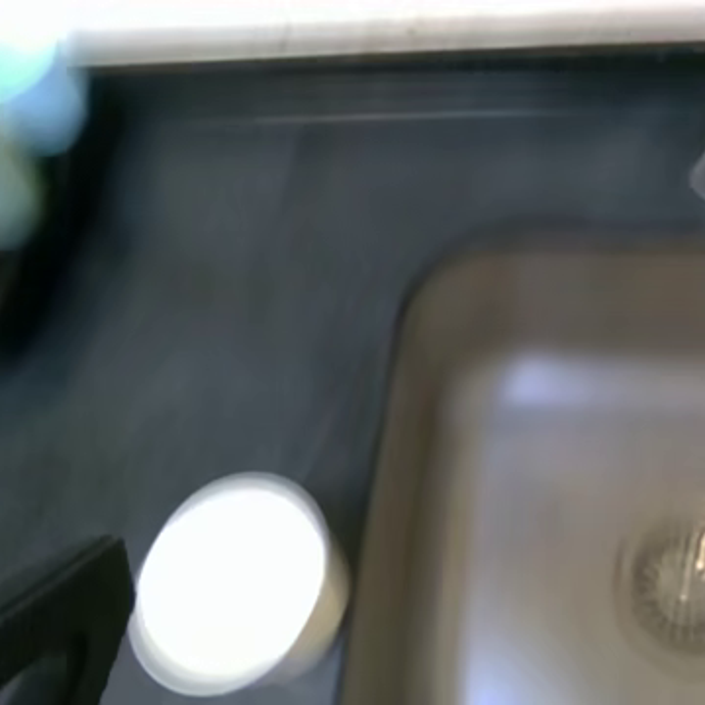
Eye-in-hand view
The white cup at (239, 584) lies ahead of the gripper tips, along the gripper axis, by 11.7 centimetres.
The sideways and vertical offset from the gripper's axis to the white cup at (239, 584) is 8.5 centimetres left and 13.1 centimetres down.
